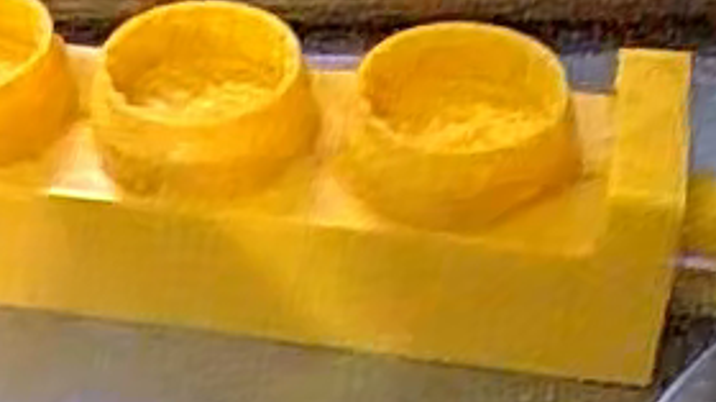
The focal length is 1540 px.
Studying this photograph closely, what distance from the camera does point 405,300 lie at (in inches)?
22.05

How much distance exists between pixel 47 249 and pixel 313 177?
111mm

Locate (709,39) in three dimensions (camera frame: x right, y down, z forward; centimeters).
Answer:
(16.0, -7.3, 73.2)

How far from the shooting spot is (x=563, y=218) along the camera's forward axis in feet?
1.756

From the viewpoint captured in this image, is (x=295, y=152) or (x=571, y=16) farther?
(x=571, y=16)

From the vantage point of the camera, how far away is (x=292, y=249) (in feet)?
1.819

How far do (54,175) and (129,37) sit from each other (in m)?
0.063

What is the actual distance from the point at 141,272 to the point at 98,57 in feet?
0.282

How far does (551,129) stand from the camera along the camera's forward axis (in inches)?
20.87

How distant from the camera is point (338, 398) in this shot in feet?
1.969

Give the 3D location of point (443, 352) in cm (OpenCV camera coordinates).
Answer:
(3.2, 5.6, 57.2)

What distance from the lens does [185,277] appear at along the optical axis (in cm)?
57.3

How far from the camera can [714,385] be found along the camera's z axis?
45.2 cm

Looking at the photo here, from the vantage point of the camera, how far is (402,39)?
0.574 m

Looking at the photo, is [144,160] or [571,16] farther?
[571,16]

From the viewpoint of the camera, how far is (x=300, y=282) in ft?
1.852

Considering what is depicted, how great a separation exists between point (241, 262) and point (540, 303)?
0.108m

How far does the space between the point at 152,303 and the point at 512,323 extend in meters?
0.136

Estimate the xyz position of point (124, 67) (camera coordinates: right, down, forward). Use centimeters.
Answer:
(-8.9, -5.1, 58.7)

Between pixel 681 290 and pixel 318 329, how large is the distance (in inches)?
5.26
